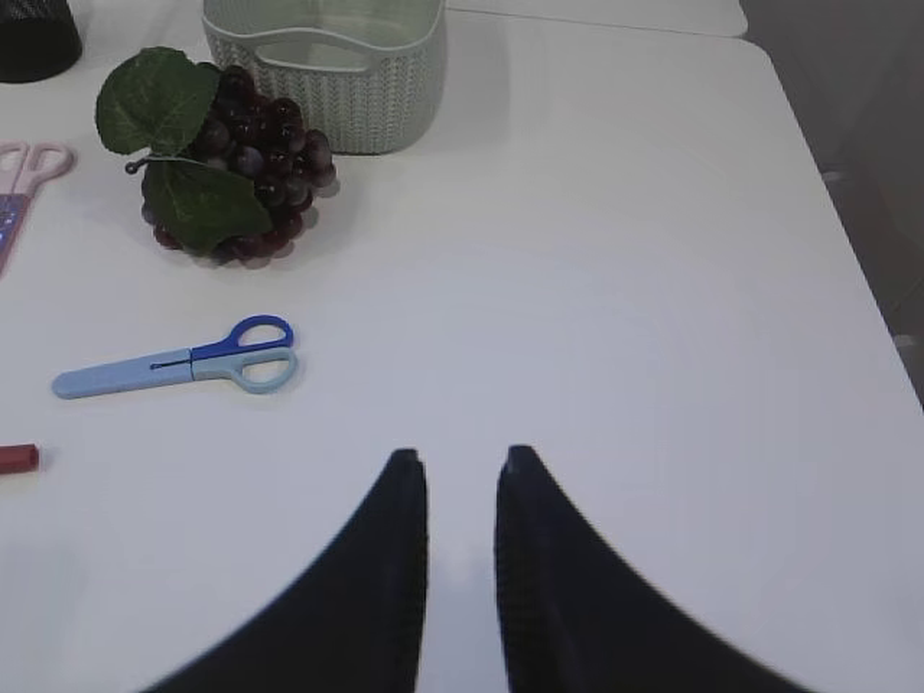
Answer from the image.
Prompt: Where is the blue scissors near (181, 360) left-right relative to the gripper fingers, and how far?
Response: Left 146 mm.

Prompt: Distance the end effector must still advance to draw even with the blue scissors near (181, 360)?
Response: 248 mm.

